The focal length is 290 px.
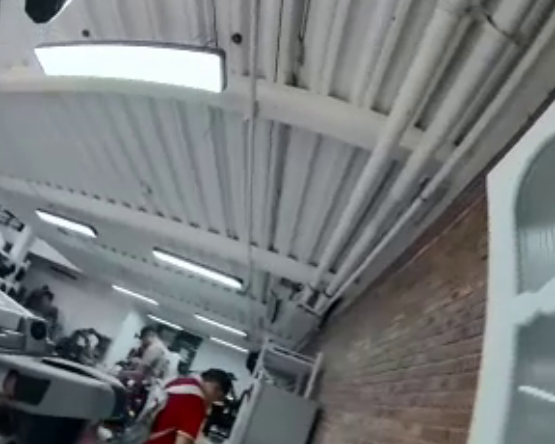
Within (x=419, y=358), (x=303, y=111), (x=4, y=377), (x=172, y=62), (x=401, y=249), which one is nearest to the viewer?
(x=4, y=377)

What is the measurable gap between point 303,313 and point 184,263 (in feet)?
5.410

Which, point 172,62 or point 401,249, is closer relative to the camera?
point 172,62

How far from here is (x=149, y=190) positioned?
3.088 m

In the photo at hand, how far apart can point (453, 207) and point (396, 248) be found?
591 mm

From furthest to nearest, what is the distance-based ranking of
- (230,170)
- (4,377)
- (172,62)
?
(230,170) → (172,62) → (4,377)

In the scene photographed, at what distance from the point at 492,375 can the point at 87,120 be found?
3.081 m

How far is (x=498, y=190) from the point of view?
47.3cm

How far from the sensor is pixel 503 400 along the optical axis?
25.1 cm

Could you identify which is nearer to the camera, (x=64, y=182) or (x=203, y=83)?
(x=203, y=83)

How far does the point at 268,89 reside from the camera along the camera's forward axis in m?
1.621

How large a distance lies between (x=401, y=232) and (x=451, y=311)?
801 millimetres

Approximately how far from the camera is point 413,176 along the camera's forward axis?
1354 millimetres

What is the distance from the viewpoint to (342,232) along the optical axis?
187.7 centimetres

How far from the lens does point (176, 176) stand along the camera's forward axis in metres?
2.754

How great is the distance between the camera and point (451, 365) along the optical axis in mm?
839

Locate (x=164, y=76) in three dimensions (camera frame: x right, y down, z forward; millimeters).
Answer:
(-519, -726, 1370)

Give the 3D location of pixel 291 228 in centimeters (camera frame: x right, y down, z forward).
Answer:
(13.9, 6.1, 284.5)

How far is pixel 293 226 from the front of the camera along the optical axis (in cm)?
280.6

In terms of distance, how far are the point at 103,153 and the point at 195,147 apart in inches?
45.71

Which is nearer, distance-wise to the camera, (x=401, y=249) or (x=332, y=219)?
(x=401, y=249)

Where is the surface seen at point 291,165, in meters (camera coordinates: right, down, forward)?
(0.105, -0.414, 2.192)

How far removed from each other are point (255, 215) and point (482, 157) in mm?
2030
